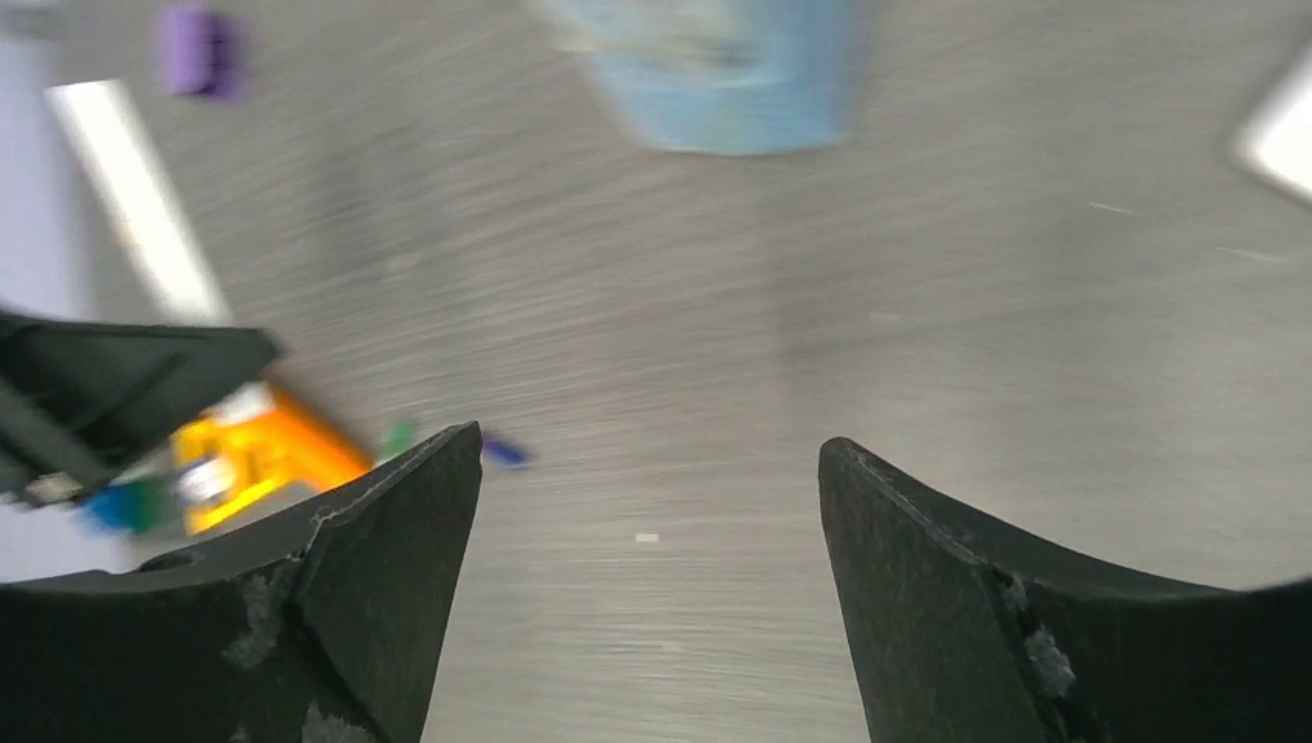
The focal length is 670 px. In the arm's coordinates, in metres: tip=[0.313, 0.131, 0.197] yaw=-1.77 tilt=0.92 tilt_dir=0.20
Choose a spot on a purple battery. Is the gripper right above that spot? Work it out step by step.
Purple battery: pixel (503, 452)
Going straight down, the gripper lands at: (833, 389)
Gap right in the image ≈ -0.196 m
Gap up in the image ≈ -0.047 m
Image right, in the arm's axes = (cos(yaw), sin(yaw)) = (cos(-1.77), sin(-1.77)) = (-0.198, -0.980)
Image up, in the arm's axes = (-sin(yaw), cos(yaw)) = (0.980, -0.198)
Move = gap right × image right + gap up × image up = -0.196 × (-0.198, -0.980) + (-0.047) × (0.980, -0.198) = (-0.007, 0.201) m
Target = tip + move = (0.313, 0.131) + (-0.007, 0.201) = (0.306, 0.332) m
Length of the move = √((-0.007)² + 0.201²) = 0.201 m
Lined up (within 0.02 m)? 0.201 ≥ 0.02, so no
